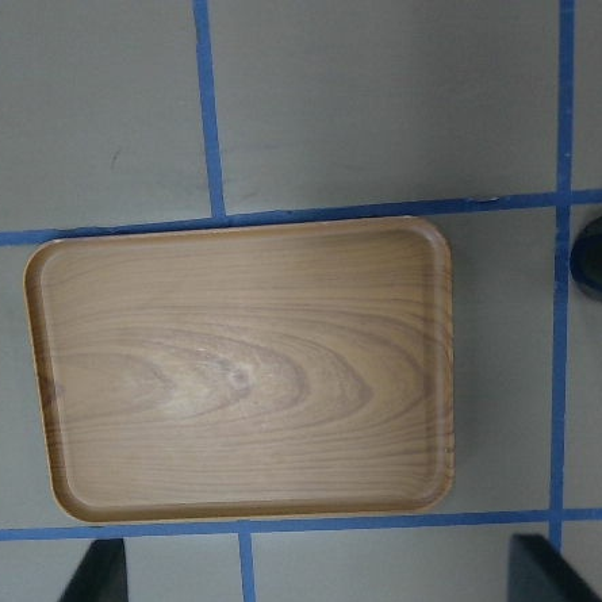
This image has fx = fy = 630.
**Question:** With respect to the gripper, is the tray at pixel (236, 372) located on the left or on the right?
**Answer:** left

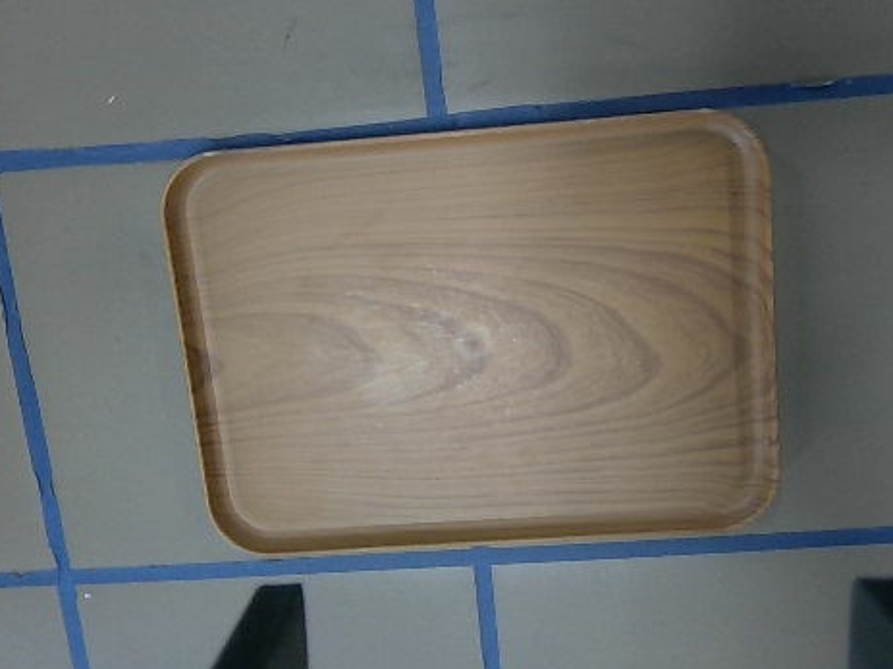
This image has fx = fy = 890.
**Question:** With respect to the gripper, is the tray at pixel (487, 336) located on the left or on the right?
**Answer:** left

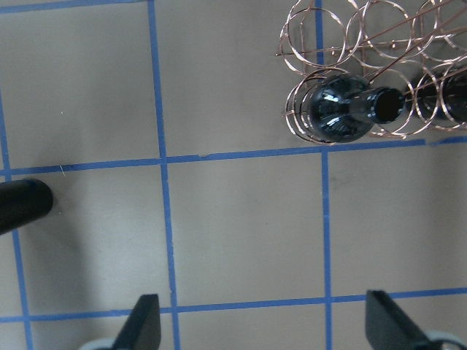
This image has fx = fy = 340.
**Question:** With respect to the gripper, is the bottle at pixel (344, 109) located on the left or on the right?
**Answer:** right

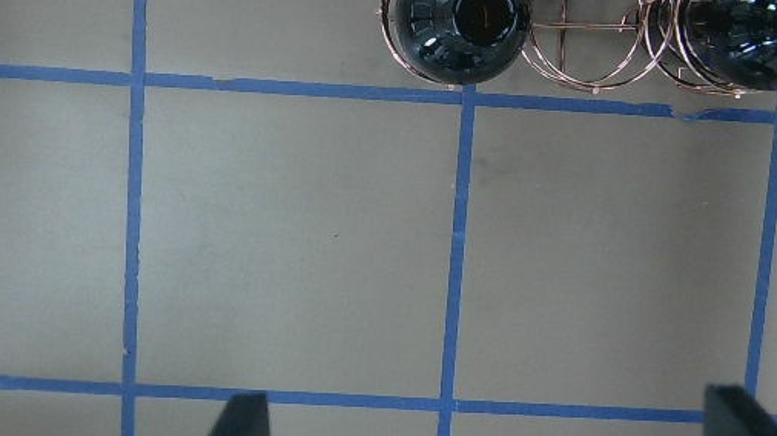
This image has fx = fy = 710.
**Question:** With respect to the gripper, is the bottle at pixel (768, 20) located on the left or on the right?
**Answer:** right

